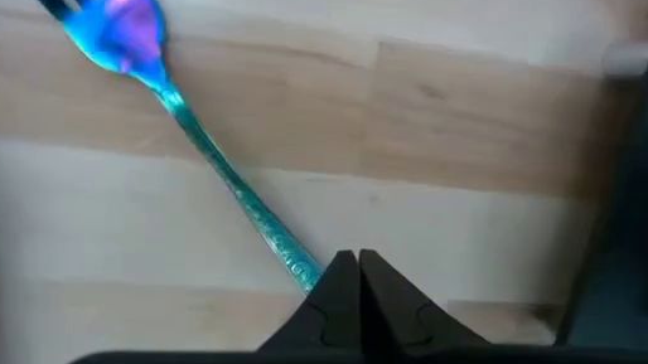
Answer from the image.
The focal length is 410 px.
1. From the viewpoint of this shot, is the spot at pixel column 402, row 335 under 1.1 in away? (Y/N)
N.
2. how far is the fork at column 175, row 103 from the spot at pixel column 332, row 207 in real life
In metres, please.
About 0.061 m.
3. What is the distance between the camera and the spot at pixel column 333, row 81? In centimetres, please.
Estimated at 13.2 cm.
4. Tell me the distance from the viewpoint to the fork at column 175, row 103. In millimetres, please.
Around 121 mm.
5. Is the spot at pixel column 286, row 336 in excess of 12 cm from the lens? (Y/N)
N.
